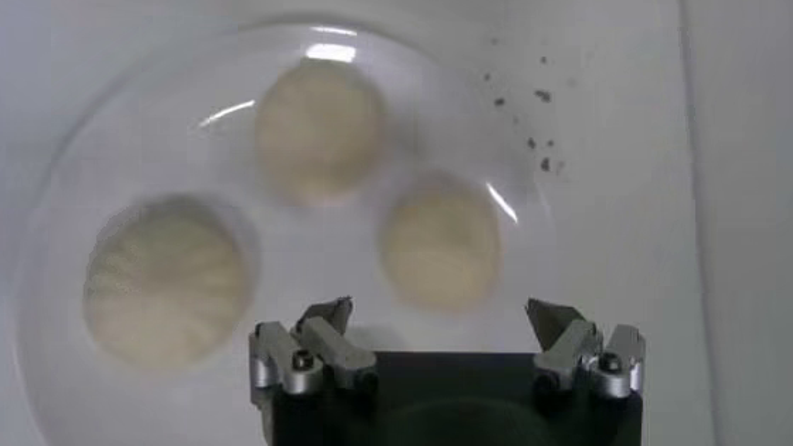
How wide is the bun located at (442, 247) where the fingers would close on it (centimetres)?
8.7

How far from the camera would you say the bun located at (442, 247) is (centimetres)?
32.5

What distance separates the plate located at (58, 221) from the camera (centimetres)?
23.9

